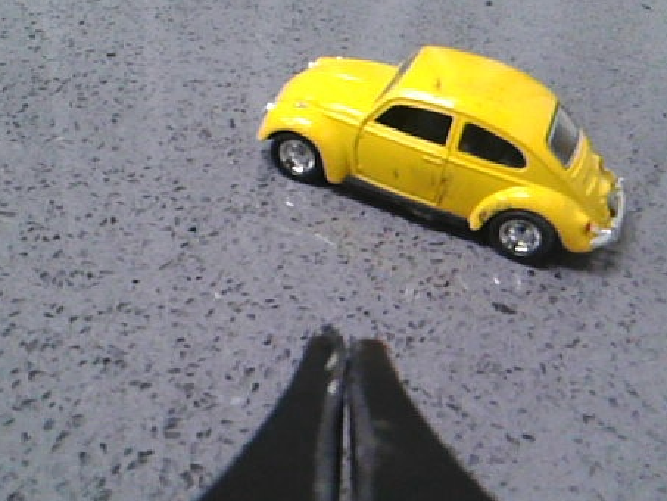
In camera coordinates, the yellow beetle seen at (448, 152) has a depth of 19.8 centimetres.
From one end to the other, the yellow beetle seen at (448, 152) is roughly 10.6 centimetres.
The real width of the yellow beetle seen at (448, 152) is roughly 4.8 centimetres.
